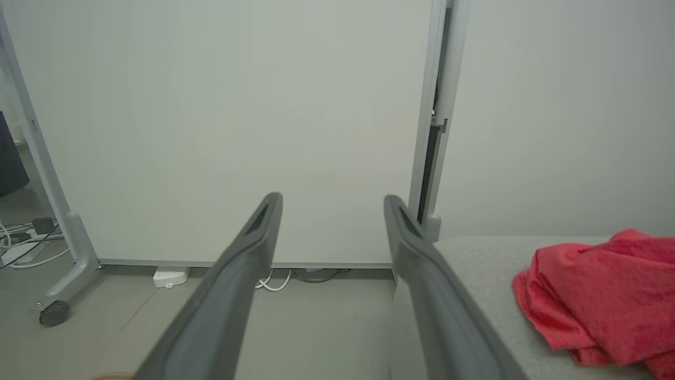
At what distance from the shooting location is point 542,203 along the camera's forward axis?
0.695m

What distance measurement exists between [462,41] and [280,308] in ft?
2.607

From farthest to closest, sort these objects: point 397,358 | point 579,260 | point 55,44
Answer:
point 55,44 > point 397,358 > point 579,260

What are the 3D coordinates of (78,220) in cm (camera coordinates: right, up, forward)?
(-74.6, -9.3, 71.8)

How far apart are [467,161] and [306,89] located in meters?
0.434

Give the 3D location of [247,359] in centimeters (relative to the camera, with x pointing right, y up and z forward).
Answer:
(-19.9, -38.7, 57.3)

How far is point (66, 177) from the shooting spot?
66.7 centimetres

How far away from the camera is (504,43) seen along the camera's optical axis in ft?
1.773

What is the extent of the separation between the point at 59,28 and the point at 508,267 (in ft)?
3.225

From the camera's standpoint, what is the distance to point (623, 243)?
23.1 cm

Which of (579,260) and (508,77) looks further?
(508,77)

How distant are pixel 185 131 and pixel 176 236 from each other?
316 mm

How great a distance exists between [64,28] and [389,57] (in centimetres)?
72.4

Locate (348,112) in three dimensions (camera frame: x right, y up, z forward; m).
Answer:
(0.029, 0.175, 0.600)

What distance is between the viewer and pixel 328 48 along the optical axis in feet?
1.799

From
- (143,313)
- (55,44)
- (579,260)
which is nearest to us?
(579,260)

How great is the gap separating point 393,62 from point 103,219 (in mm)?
886

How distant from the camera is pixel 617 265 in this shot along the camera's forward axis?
8.40 inches

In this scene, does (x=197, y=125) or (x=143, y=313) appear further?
(x=143, y=313)

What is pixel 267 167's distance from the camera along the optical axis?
0.653 m

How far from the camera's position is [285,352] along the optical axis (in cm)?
59.6

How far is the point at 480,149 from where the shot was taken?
25.05 inches

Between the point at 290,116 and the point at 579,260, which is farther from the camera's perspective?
the point at 290,116
